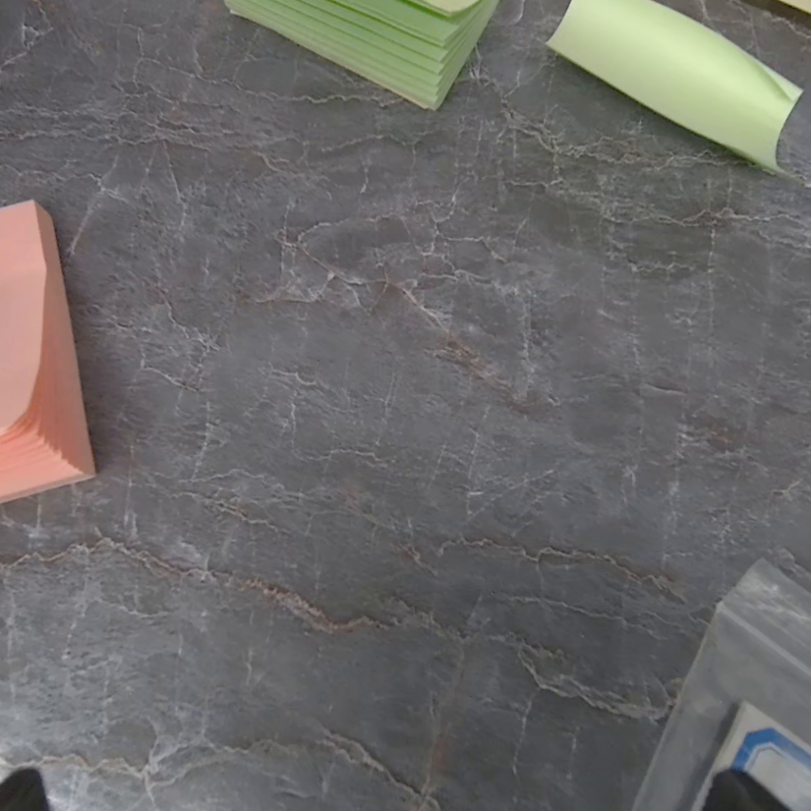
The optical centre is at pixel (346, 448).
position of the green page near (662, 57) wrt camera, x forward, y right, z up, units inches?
(8.3, 3.6, 4.4)
